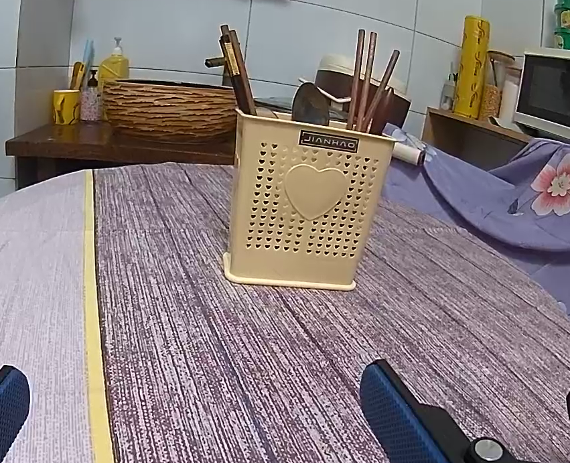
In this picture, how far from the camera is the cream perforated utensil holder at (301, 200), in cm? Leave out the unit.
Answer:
36.4
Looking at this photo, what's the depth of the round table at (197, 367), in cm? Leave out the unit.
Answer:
26.2
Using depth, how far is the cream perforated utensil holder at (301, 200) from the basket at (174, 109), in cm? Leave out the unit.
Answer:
64.7
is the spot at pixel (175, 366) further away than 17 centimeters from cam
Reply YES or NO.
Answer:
YES
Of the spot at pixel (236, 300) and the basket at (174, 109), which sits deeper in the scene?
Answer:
basket at (174, 109)
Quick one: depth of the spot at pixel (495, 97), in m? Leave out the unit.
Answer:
1.203
